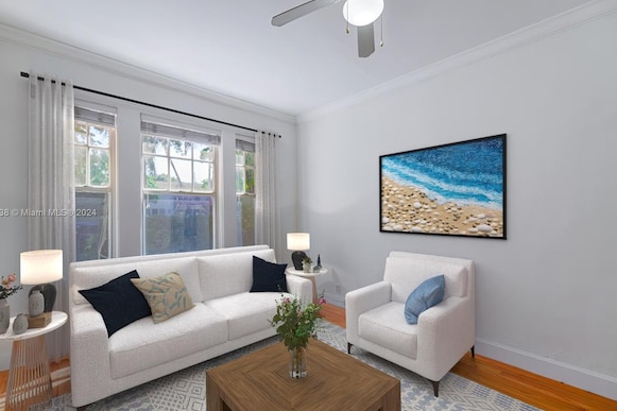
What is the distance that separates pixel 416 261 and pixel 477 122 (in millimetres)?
1501

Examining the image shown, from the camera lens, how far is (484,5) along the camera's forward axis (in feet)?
7.33

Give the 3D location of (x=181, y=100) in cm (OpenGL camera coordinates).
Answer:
(-159, 130, -351)

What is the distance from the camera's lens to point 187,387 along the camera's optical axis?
7.16 ft

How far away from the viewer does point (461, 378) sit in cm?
236

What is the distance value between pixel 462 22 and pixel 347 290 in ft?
10.6

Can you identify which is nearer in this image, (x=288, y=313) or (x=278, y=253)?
(x=288, y=313)

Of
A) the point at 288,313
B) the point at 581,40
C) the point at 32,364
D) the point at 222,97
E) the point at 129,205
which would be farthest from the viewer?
the point at 222,97

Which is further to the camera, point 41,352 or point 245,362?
point 41,352

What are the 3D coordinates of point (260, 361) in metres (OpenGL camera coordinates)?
(-0.30, -0.98, -1.72)

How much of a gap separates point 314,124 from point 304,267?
7.39 ft

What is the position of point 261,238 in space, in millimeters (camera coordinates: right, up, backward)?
(-706, -498, -4195)

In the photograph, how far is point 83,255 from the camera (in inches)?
112

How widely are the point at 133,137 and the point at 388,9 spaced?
9.31 feet

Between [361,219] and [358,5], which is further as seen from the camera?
[361,219]

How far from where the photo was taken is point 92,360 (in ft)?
5.92

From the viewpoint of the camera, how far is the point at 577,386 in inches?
89.0

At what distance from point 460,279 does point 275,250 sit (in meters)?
2.54

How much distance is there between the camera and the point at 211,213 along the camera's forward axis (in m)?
3.89

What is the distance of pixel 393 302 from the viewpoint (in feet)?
9.67

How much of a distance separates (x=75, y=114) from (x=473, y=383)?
439 cm

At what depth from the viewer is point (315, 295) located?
11.7ft

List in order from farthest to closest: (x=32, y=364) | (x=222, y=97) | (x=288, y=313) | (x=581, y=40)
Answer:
1. (x=222, y=97)
2. (x=581, y=40)
3. (x=32, y=364)
4. (x=288, y=313)
